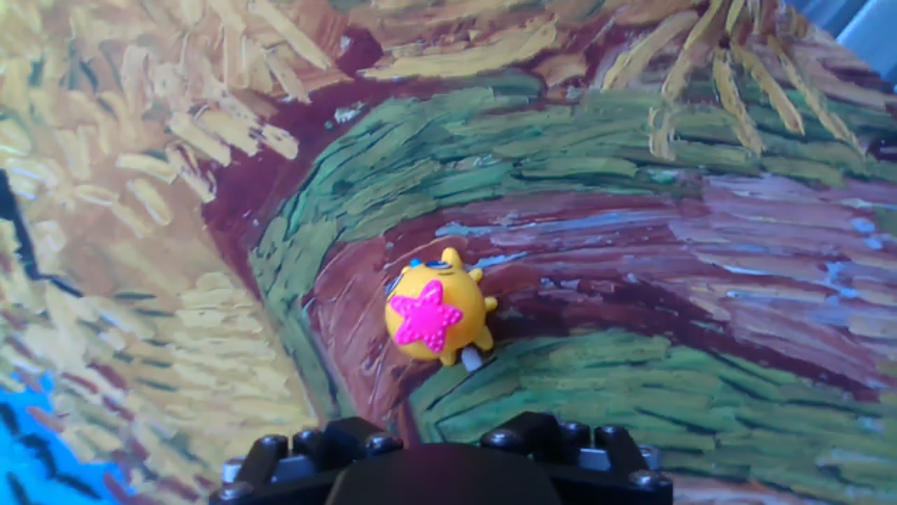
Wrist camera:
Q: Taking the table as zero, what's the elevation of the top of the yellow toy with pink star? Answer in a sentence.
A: It reaches 2.8 inches.
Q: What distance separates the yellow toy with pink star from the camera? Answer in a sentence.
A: That's 10.3 inches.
